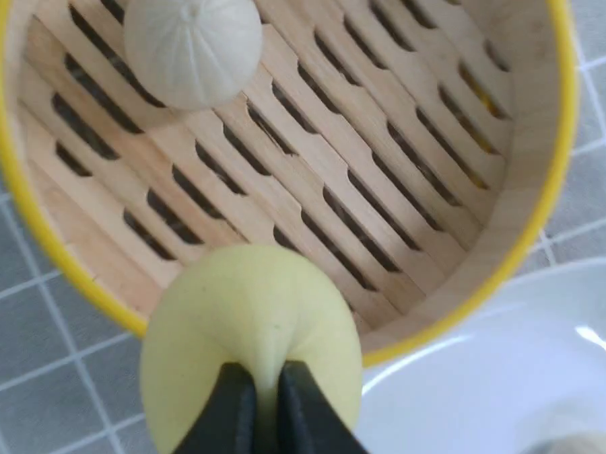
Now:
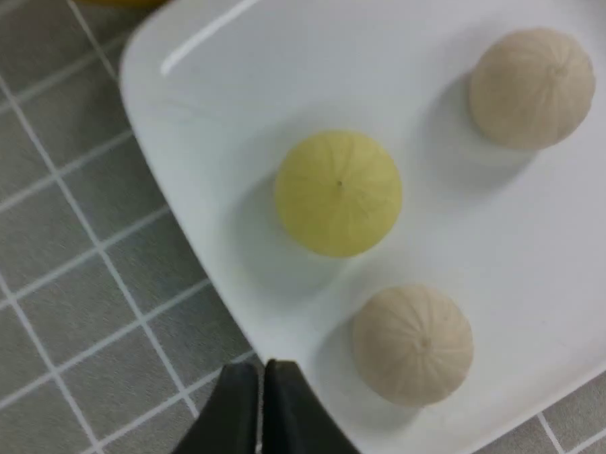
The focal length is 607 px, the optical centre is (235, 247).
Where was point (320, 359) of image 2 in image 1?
out of view
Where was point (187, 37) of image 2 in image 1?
hidden
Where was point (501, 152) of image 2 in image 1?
out of view
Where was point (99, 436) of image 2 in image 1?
out of view
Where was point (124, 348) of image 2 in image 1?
out of view
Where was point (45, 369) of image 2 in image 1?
out of view
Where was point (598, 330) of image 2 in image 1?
out of view
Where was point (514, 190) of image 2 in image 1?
out of view
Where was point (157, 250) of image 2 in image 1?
out of view
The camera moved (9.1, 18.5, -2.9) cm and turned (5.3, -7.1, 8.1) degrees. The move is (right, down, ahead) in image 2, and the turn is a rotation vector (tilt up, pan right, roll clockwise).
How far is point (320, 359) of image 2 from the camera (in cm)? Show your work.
Match in image 1: out of view, so can't triangulate
Depth ≈ 28.8 cm
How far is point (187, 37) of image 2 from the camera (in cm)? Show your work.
Match in image 1: hidden, so can't triangulate
Depth ≈ 27.8 cm
